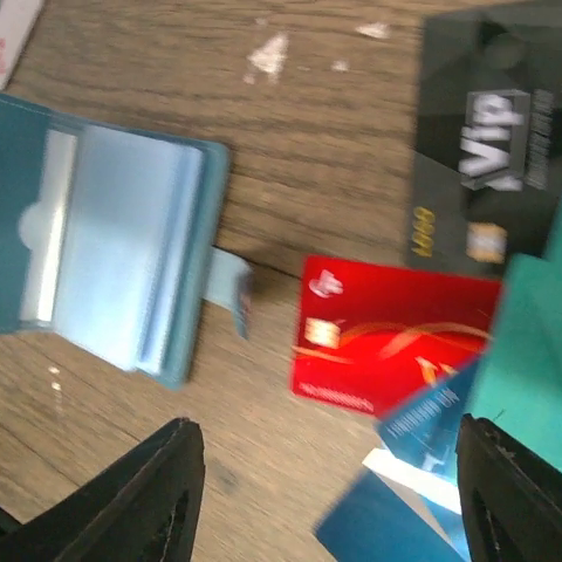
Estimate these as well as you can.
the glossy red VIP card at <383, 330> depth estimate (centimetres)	16
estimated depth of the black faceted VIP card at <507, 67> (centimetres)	14
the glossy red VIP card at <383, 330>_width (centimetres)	6
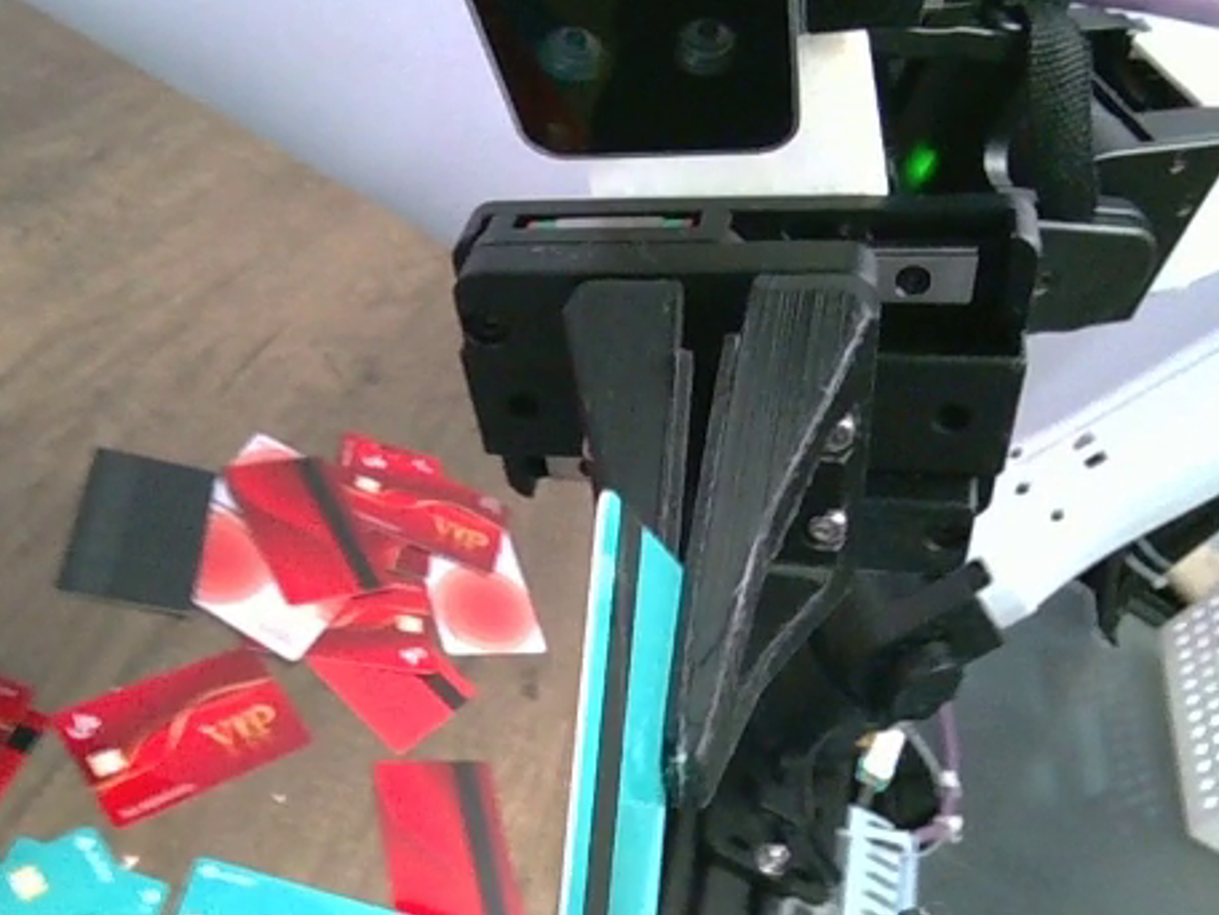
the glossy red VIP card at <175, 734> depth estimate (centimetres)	41
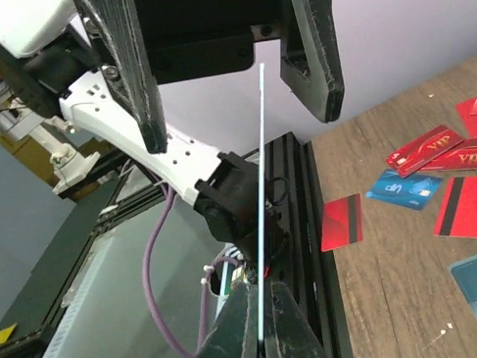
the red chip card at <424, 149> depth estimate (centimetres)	51
